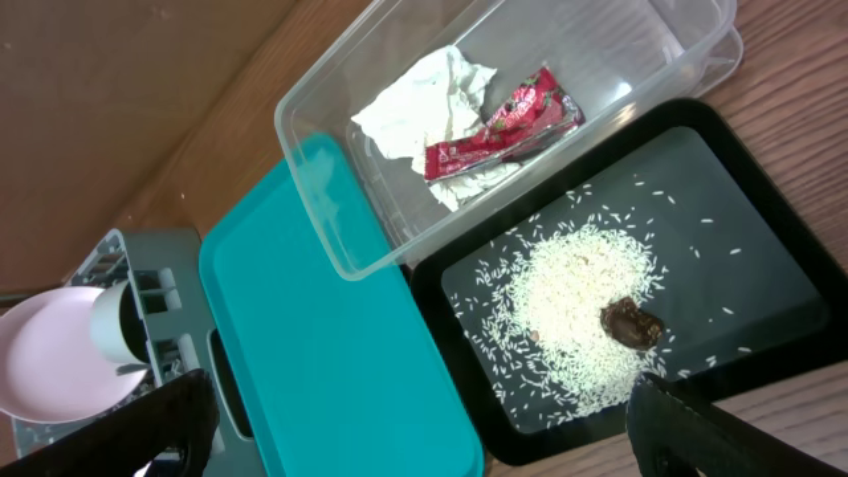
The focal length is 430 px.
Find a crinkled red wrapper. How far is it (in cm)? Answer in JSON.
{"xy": [539, 110], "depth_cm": 35.1}
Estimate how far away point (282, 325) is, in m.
0.54
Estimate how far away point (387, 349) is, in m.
0.45
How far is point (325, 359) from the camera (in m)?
0.50
